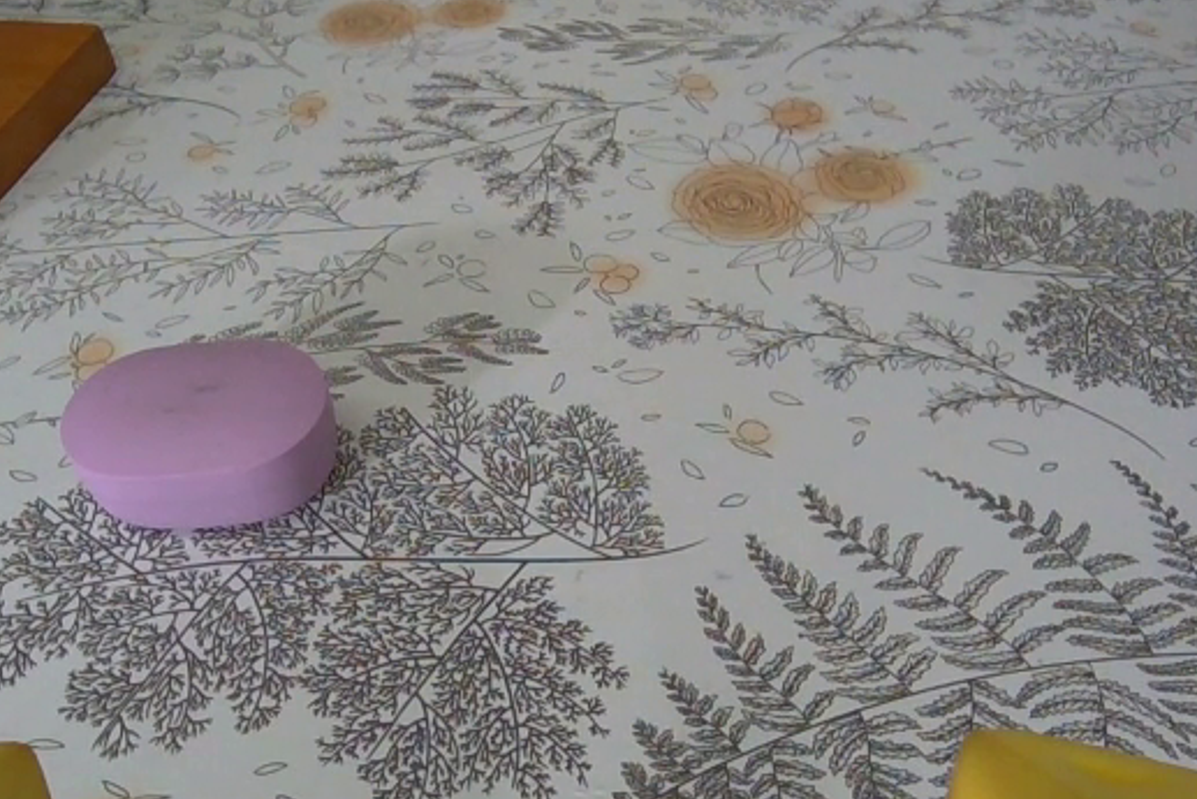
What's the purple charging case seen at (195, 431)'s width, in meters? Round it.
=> About 0.06 m across.
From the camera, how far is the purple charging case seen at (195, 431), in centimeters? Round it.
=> Around 19 cm.
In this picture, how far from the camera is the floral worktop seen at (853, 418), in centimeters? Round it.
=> Close to 22 cm.
